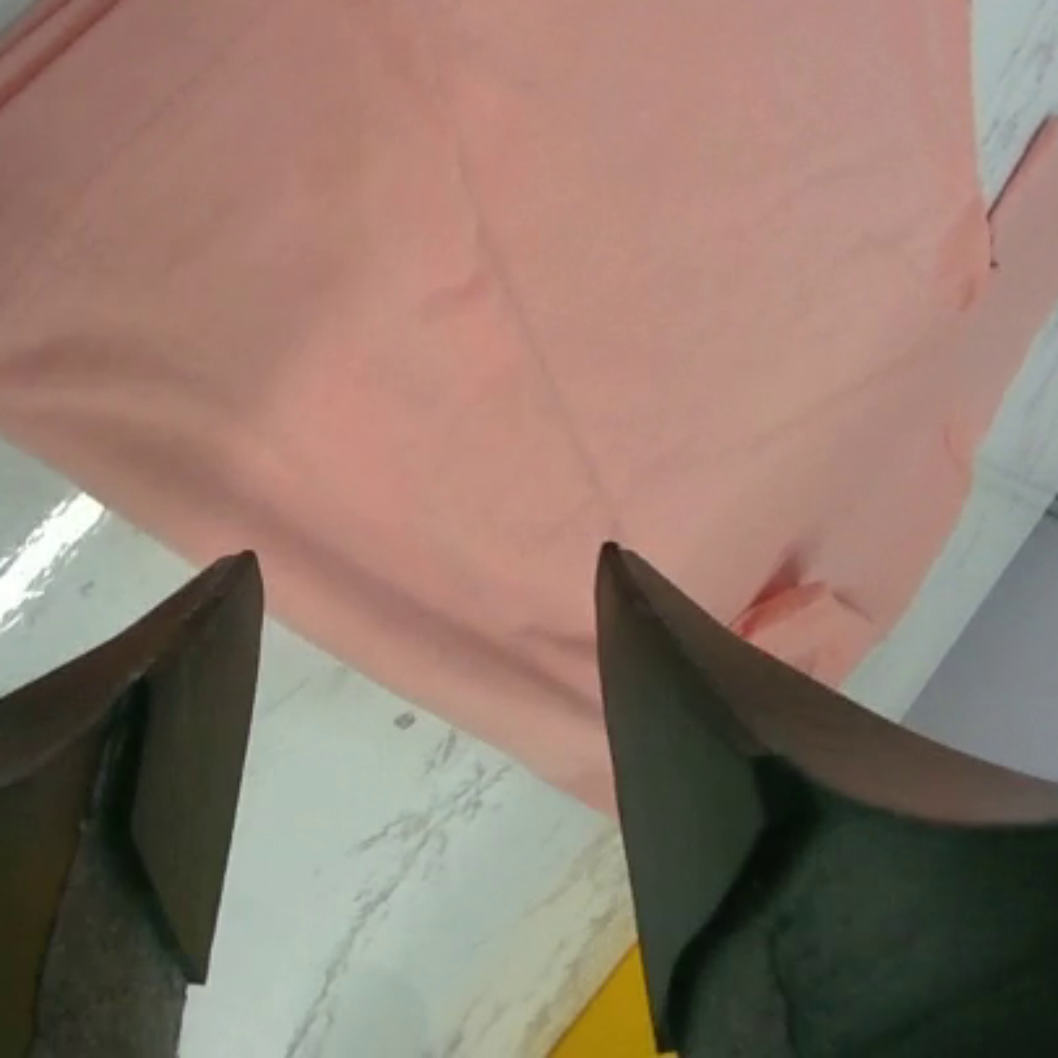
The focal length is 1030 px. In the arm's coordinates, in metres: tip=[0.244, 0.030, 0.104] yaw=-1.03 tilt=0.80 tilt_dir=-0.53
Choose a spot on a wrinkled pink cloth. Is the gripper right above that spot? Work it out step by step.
Wrinkled pink cloth: at (467, 199)
Where the gripper would land: (122, 360)
Gap right in the picture ≈ 0.096 m
Gap up in the picture ≈ 0.014 m
Picture right, in the arm's axes = (cos(yaw), sin(yaw)) = (cos(-1.03), sin(-1.03)) = (0.515, -0.857)
Picture up, in the arm's axes = (-sin(yaw), cos(yaw)) = (0.857, 0.515)
Move = gap right × picture right + gap up × picture up = 0.096 × (0.515, -0.857) + 0.014 × (0.857, 0.515) = (0.061, -0.075) m
New position = tip + move = (0.244, 0.030) + (0.061, -0.075) = (0.305, -0.045) m
Distance to move = √(0.061² + (-0.075)²) = 0.097 m
Lined up (within 0.02 m)? 0.097 ≥ 0.02, so no
